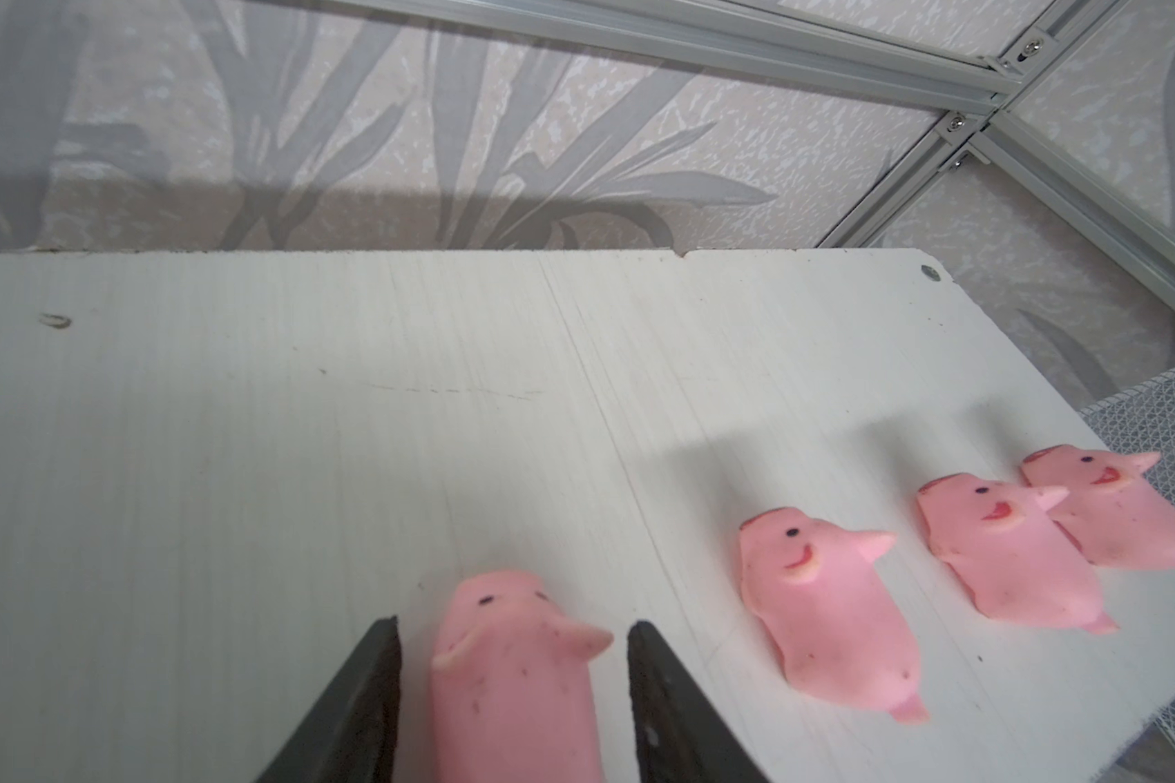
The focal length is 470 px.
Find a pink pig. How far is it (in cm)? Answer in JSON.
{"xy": [510, 678], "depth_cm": 8.2}
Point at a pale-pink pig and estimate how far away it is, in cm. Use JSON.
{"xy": [818, 598], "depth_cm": 11.3}
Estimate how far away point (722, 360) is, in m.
0.18
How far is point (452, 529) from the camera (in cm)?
11.7
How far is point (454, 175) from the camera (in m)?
0.34
